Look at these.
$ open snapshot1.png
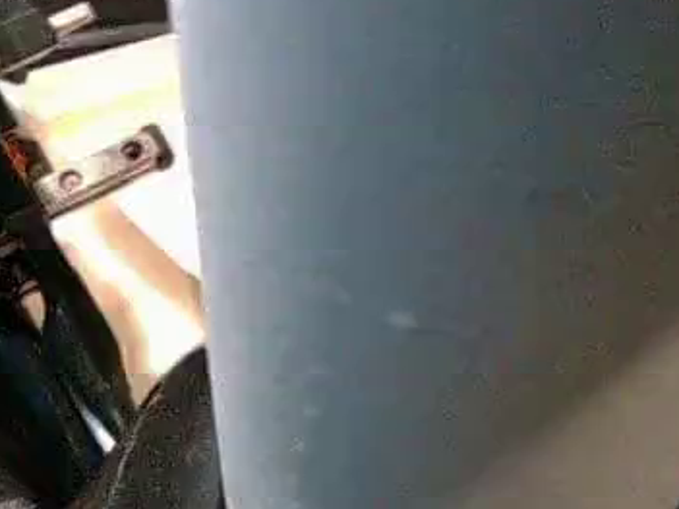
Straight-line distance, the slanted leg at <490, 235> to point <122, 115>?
14.6 inches.

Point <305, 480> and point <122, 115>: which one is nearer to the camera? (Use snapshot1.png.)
Point <305, 480>.

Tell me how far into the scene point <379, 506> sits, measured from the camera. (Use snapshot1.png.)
2.4 inches.

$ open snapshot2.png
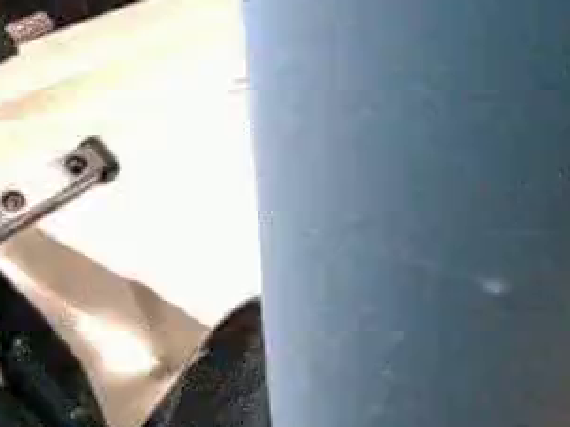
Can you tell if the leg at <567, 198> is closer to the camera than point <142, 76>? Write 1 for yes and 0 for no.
1

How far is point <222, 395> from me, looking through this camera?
3.2 inches.

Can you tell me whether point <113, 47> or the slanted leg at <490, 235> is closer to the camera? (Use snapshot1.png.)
The slanted leg at <490, 235>.

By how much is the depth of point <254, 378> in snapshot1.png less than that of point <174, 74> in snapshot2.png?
12.7 inches.

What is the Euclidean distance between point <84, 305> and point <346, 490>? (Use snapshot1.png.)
7.2 inches.

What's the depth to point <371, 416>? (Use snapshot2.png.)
2.4 inches.

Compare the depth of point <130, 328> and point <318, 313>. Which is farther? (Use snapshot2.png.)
Point <130, 328>.

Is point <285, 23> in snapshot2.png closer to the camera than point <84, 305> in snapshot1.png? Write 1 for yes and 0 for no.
1

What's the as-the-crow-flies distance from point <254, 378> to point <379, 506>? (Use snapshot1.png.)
0.6 inches.

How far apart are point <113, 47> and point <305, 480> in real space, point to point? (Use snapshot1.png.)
17.4 inches.

